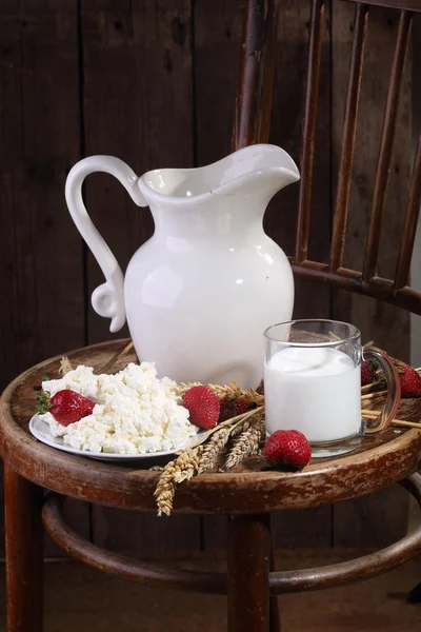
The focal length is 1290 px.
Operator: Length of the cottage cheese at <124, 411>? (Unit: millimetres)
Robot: 140 mm
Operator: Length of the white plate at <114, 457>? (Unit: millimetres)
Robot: 161 mm
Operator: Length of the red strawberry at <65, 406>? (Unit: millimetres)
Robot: 48 mm
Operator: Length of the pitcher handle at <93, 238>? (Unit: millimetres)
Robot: 188 mm
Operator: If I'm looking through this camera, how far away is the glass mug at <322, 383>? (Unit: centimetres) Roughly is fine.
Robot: 114 cm
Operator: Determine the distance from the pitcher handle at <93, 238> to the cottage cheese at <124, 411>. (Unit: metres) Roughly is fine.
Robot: 0.31 m
